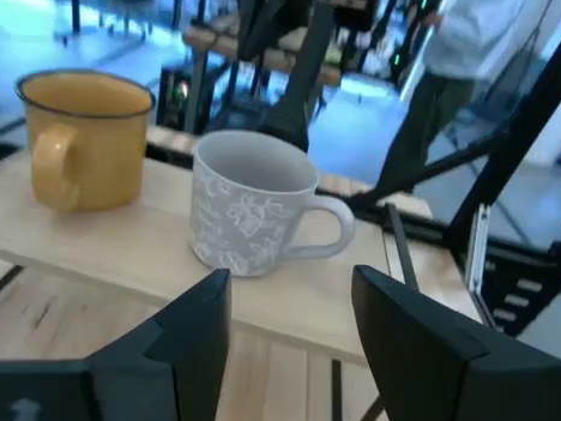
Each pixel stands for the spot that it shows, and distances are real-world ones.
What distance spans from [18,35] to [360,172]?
338.3 centimetres

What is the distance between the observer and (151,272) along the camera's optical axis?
0.987 feet

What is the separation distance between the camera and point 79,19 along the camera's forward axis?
4120mm

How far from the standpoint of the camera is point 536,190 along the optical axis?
3.831m

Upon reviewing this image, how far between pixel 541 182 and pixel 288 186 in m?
4.525

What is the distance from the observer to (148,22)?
162.56 inches

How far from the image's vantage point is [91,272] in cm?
28.3

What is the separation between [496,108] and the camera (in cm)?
430.8

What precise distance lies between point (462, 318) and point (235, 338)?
1.338 ft

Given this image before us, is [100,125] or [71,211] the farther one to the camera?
[71,211]

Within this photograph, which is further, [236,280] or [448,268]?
[448,268]

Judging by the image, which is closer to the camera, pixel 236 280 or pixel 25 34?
pixel 236 280

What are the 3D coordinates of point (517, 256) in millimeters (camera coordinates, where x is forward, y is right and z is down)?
(771, 453, 88)

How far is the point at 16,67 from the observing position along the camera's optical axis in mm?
2917

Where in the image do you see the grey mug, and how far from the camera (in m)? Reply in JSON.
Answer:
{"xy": [258, 200], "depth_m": 0.272}

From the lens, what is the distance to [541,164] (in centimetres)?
451.4

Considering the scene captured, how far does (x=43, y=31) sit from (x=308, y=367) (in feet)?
14.579

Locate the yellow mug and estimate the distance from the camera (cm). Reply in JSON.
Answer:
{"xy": [82, 137], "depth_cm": 29.1}

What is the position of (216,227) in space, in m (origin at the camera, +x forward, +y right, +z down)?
(0.294, -0.049, 0.013)
